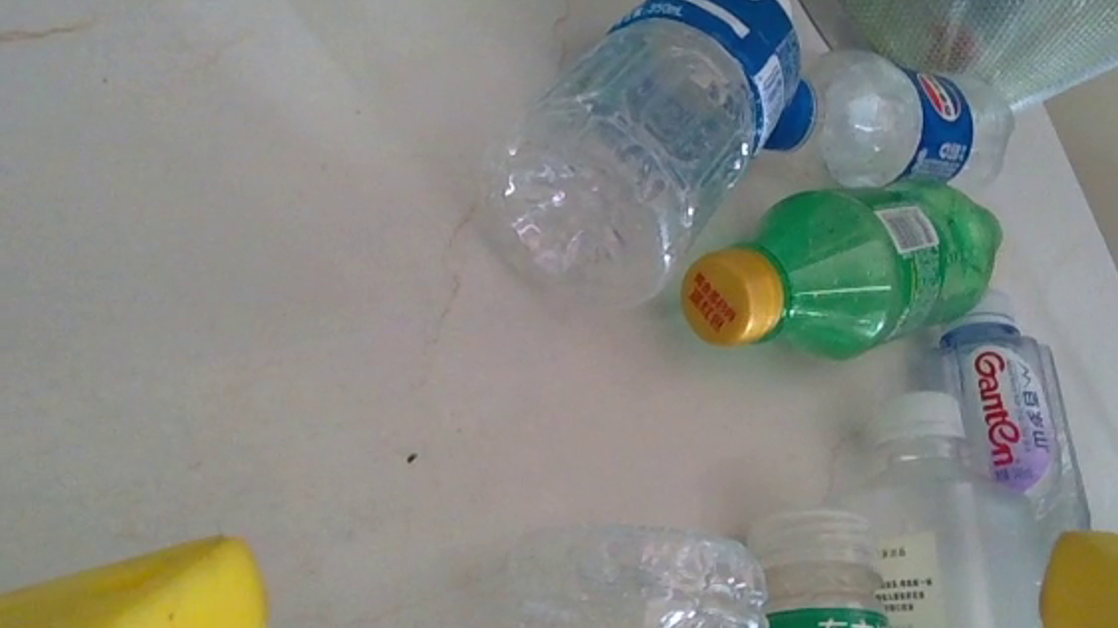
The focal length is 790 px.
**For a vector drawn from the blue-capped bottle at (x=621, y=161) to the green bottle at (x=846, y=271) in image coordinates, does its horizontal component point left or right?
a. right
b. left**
a

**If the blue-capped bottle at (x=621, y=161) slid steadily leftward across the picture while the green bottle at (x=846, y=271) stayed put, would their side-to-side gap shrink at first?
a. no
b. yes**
a

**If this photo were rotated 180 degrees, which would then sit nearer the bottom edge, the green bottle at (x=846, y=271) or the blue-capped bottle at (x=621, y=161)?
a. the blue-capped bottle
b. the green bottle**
a

